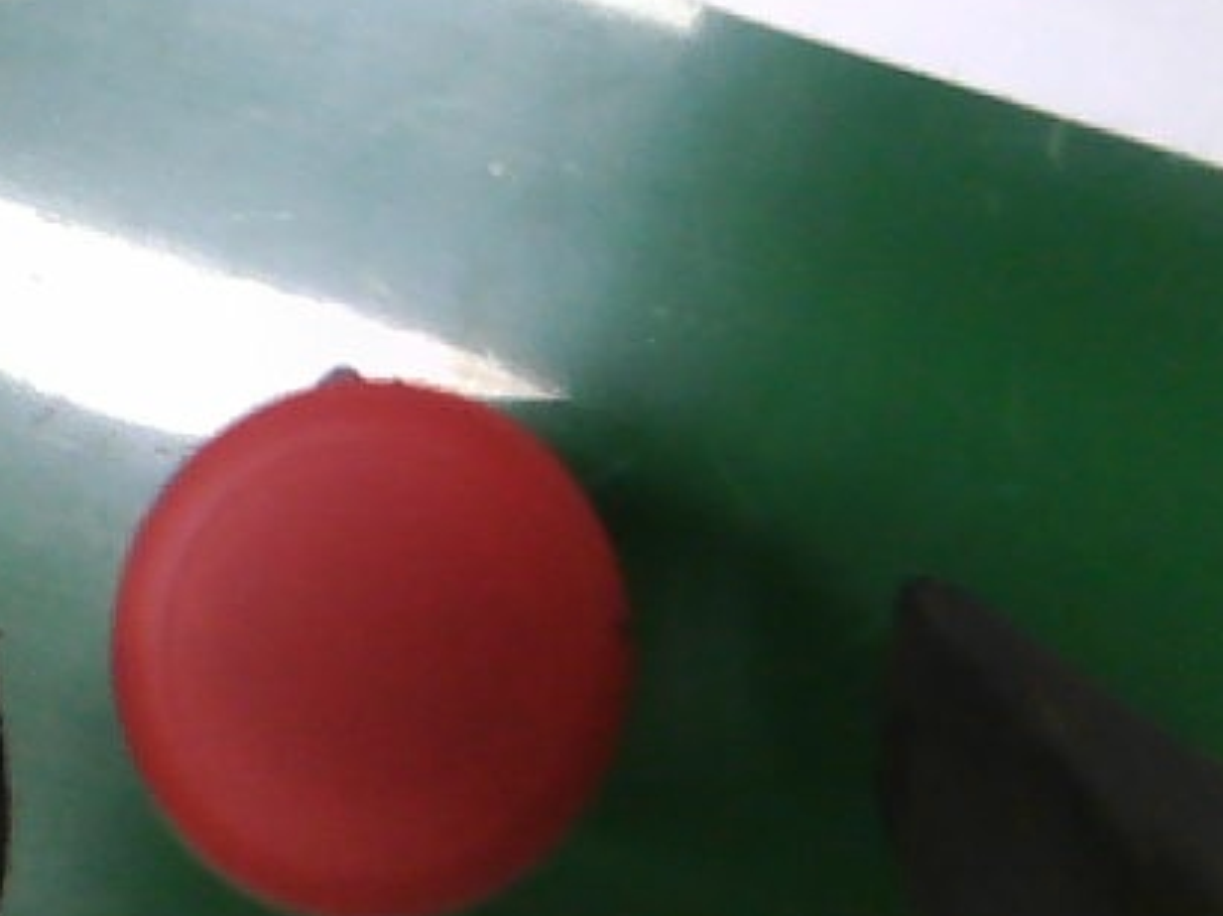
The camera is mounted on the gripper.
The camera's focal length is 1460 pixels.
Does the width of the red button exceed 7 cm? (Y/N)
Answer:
N.
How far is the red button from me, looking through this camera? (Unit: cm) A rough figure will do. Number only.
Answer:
12
